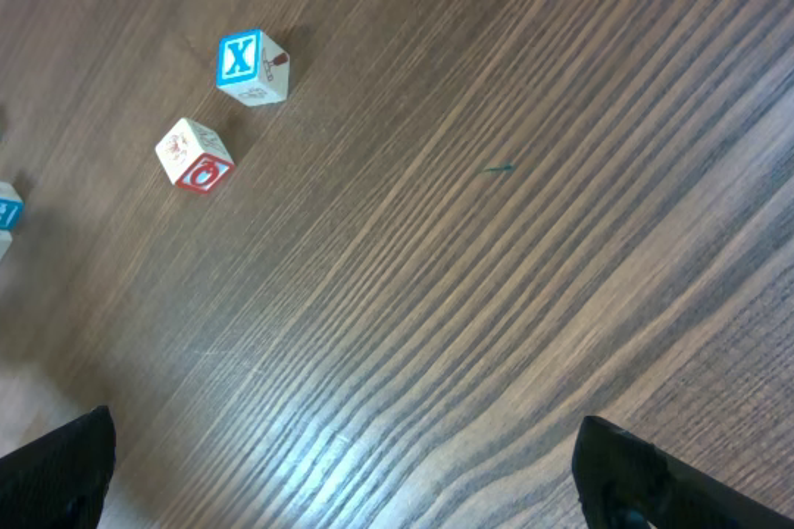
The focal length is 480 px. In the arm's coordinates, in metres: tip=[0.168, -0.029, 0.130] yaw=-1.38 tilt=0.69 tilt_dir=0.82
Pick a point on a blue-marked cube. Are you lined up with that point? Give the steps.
Blue-marked cube: at (252, 58)
Where the gripper would land, going straight down: (478, 370)
Gap right in the image ≈ -0.111 m
Gap up in the image ≈ 0.166 m
Image right, in the arm's axes = (cos(yaw), sin(yaw)) = (cos(-1.38), sin(-1.38)) = (0.190, -0.982)
Image up, in the arm's axes = (-sin(yaw), cos(yaw)) = (0.982, 0.190)
Move = gap right × image right + gap up × image up = -0.111 × (0.190, -0.982) + 0.166 × (0.982, 0.190) = (0.142, 0.141) m
New position = tip + move = (0.168, -0.029) + (0.142, 0.141) = (0.310, 0.112) m
Distance to move = √(0.142² + 0.141²) = 0.200 m
Lined up (within 0.02 m)? 0.200 ≥ 0.02, so no
